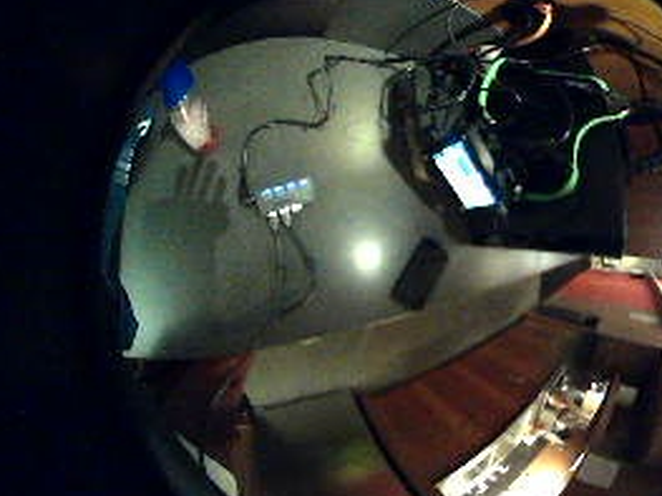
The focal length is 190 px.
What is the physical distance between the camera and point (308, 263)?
341 mm

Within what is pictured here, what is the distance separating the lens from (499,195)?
192mm

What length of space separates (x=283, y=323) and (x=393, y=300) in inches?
8.60

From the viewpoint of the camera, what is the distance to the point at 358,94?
1.091 ft

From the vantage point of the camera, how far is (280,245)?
0.335 m

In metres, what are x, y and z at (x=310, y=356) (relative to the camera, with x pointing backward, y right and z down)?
(-1.169, -0.170, 0.698)

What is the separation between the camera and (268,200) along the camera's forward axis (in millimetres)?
308

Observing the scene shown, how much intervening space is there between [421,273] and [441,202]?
0.163 metres

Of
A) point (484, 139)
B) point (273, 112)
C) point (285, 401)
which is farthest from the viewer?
point (285, 401)

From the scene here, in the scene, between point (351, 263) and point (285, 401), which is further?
point (285, 401)

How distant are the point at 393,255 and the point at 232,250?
0.295 metres

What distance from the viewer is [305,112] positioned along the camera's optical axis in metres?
0.325

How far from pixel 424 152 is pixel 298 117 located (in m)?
0.241

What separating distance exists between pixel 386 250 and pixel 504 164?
0.252 m

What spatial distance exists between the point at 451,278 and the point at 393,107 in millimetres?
410

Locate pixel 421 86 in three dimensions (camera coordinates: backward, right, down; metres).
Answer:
(-0.288, 0.155, -0.343)

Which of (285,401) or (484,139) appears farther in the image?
(285,401)

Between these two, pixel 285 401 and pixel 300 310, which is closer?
pixel 300 310

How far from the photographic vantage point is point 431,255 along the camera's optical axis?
34.8 cm

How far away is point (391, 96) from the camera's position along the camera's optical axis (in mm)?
333

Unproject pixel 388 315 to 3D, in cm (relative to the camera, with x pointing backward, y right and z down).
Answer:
(-36.0, 11.1, 13.9)

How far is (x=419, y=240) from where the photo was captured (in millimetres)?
359

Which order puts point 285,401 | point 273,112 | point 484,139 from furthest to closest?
point 285,401, point 273,112, point 484,139
